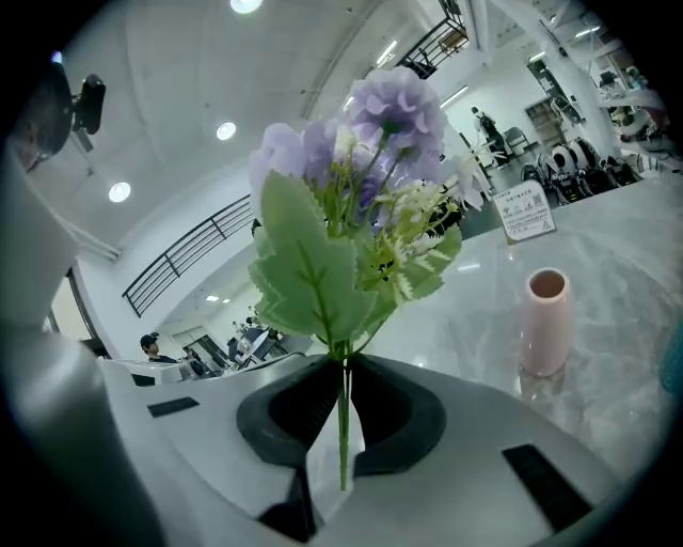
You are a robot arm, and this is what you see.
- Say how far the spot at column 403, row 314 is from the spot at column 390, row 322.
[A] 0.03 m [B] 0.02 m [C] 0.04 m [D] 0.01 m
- C
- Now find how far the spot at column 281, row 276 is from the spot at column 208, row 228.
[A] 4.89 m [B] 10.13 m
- A
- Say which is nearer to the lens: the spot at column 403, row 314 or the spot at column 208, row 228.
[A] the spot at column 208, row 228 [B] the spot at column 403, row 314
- B
